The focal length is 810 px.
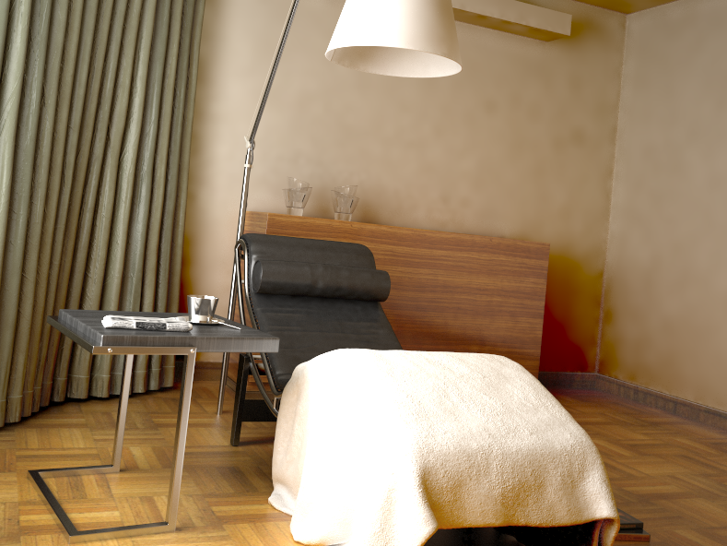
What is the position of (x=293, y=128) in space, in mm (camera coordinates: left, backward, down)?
(383, -4398, -786)

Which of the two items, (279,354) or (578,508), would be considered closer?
(578,508)

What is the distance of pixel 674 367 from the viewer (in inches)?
188

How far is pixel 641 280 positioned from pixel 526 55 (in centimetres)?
157

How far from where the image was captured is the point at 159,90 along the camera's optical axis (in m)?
3.69

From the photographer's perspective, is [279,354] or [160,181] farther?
[160,181]

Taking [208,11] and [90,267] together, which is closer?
[90,267]

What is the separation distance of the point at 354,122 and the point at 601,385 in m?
2.36

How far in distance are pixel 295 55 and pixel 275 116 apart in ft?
1.17

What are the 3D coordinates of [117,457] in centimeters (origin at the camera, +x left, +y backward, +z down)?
(79, -272, 59)

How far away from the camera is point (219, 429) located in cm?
339

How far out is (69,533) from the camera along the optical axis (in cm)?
216

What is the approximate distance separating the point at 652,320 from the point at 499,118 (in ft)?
5.02

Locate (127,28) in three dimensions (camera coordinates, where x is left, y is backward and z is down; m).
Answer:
(1.03, -3.47, -1.06)

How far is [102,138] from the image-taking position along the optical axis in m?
3.44

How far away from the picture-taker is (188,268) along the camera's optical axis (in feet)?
13.9

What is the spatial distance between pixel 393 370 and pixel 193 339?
557 millimetres

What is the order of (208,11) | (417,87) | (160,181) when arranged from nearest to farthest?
(160,181)
(208,11)
(417,87)

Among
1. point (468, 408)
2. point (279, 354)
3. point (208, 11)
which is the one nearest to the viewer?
point (468, 408)

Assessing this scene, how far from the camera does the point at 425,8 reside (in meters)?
2.42

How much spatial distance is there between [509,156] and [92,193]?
8.47 ft

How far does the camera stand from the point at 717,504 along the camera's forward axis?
10.0ft

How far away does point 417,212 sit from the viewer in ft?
15.6
